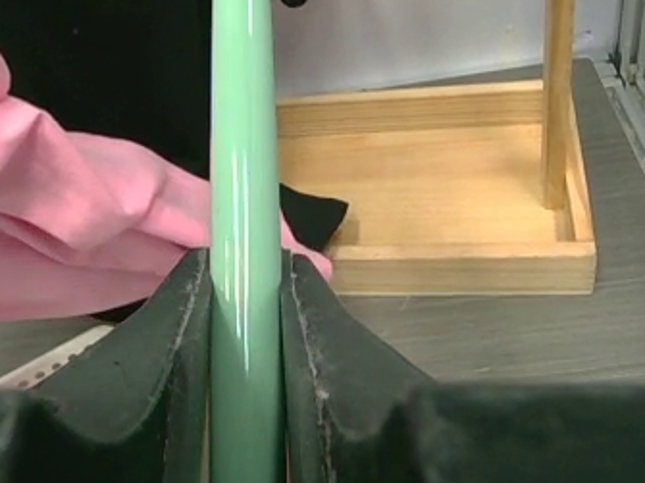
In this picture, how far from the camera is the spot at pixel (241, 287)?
I'd say 0.121 m.
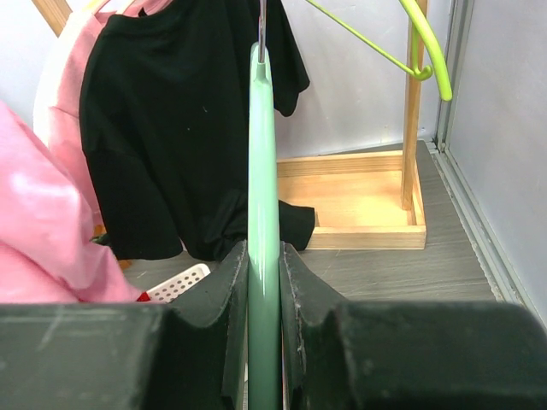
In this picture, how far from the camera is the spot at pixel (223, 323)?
I'd say 0.064 m.
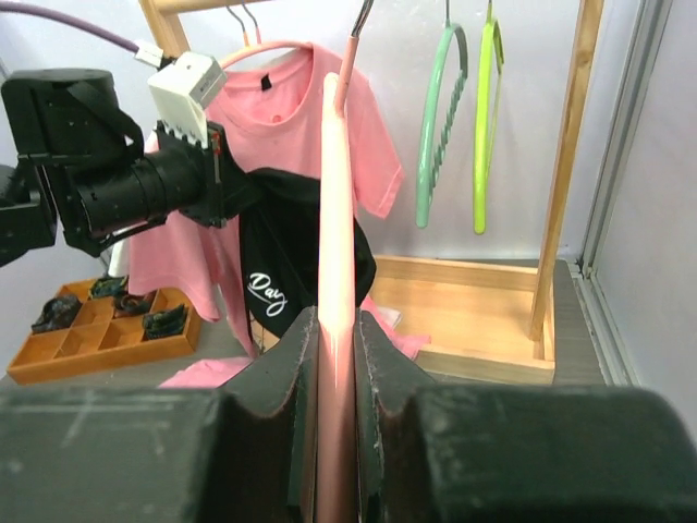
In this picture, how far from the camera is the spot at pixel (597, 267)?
I'd say 0.873 m.
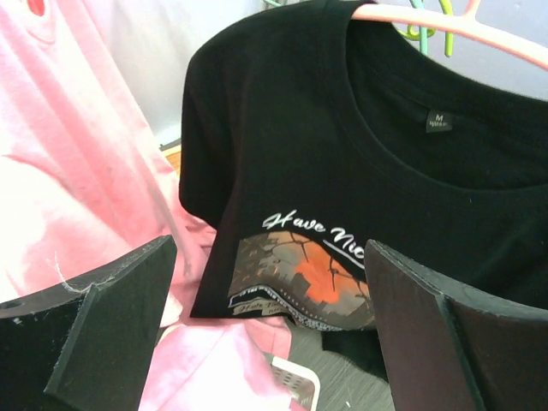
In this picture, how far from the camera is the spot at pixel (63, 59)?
I'd say 0.309 m.
